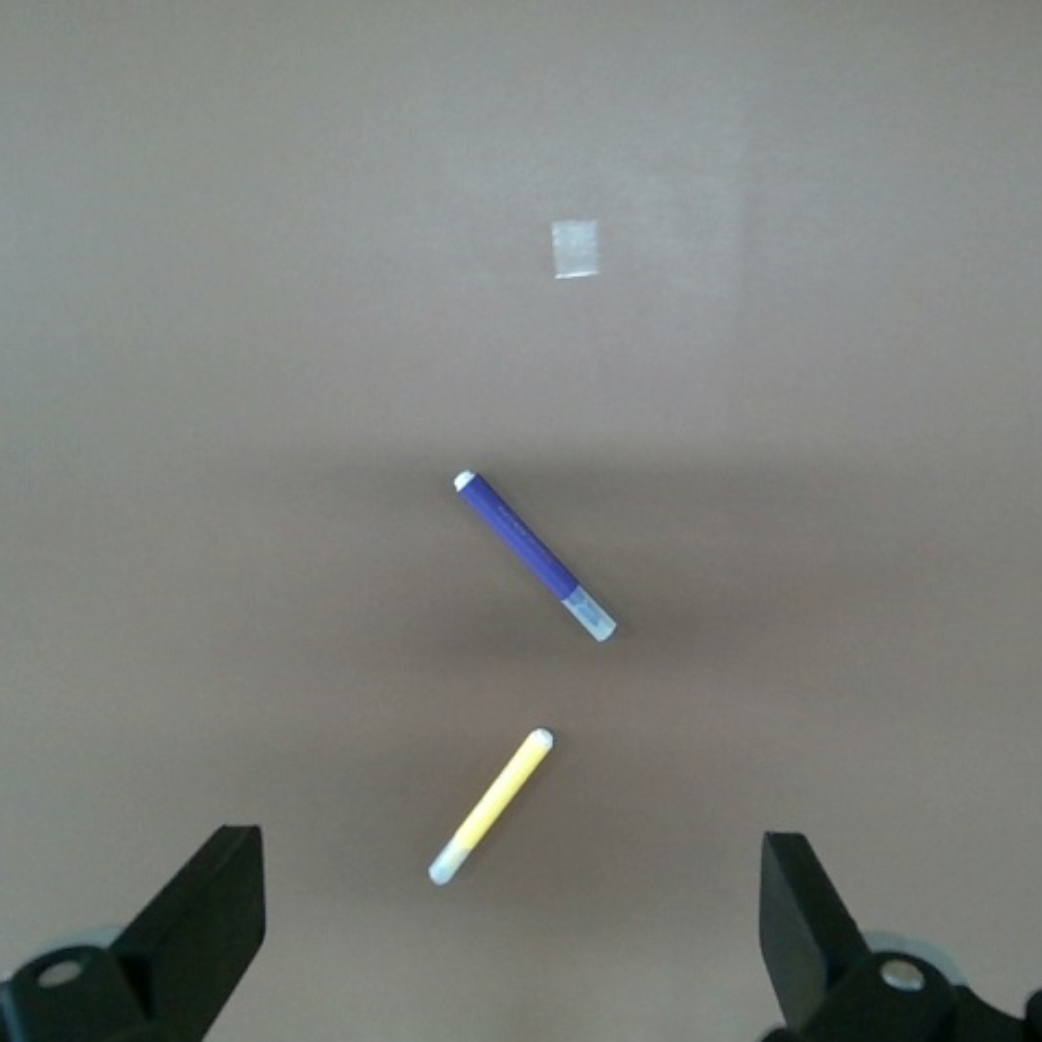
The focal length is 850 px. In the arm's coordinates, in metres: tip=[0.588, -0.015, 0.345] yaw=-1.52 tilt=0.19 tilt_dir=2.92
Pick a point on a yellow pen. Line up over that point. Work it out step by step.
Yellow pen: at (490, 805)
Spot straight below the gripper: (579, 478)
Gap right in the image ≈ -0.061 m
Gap up in the image ≈ -0.214 m
Image right, in the arm's axes = (cos(yaw), sin(yaw)) = (cos(-1.52), sin(-1.52)) = (0.051, -0.999)
Image up, in the arm's axes = (-sin(yaw), cos(yaw)) = (0.999, 0.051)
Move = gap right × image right + gap up × image up = -0.061 × (0.051, -0.999) + (-0.214) × (0.999, 0.051) = (-0.217, 0.050) m
New position = tip + move = (0.588, -0.015) + (-0.217, 0.050) = (0.371, 0.035) m
Length of the move = √((-0.217)² + 0.050²) = 0.223 m
Lined up before the move (within 0.02 m)? 0.223 ≥ 0.02, so no
